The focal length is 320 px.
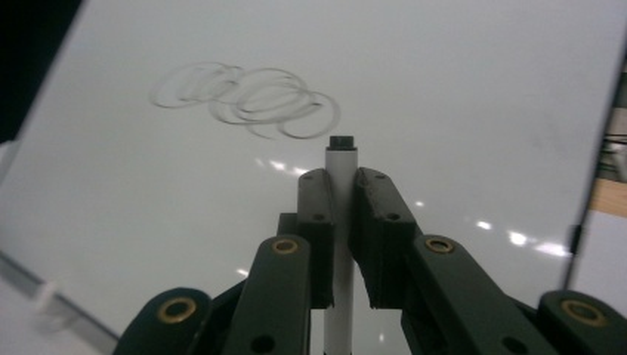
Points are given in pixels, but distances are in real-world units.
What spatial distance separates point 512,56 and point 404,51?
0.054 meters

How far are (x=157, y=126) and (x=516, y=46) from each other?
0.229 meters

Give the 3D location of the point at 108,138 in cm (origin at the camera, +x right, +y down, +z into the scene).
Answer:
(-15.8, -3.0, 24.7)

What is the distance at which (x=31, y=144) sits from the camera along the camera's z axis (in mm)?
276

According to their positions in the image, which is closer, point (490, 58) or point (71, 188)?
point (490, 58)

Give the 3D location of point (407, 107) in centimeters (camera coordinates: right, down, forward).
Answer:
(5.1, -3.7, 17.2)

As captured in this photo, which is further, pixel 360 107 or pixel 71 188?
pixel 71 188

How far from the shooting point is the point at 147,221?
0.213m

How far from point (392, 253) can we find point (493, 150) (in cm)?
10.6

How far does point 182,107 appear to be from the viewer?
22.9 cm

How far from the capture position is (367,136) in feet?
0.575

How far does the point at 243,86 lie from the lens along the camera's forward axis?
0.214 m

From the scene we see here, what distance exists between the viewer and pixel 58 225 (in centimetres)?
24.0

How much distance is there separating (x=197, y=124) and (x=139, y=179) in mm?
57

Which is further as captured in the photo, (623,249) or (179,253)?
(623,249)

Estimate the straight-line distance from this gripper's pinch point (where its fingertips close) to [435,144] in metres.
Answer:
0.077

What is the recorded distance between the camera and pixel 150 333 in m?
0.052

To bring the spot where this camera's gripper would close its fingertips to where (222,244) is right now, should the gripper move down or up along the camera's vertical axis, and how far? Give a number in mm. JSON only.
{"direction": "down", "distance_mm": 33}

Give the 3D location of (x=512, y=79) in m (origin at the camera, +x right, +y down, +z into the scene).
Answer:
(0.099, -0.049, 0.159)

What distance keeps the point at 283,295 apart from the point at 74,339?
0.257 metres

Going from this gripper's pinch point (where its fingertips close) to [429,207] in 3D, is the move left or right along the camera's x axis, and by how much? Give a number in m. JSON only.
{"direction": "right", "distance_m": 0.048}

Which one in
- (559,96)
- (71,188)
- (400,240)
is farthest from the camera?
(71,188)

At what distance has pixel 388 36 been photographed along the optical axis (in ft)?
0.615

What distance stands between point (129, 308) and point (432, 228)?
0.619ft

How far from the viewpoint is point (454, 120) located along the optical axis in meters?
0.162

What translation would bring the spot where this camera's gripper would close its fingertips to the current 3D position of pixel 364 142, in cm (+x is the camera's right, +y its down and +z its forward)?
(1.9, -2.5, 6.3)

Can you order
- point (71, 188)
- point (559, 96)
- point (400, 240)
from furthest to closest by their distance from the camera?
point (71, 188), point (559, 96), point (400, 240)
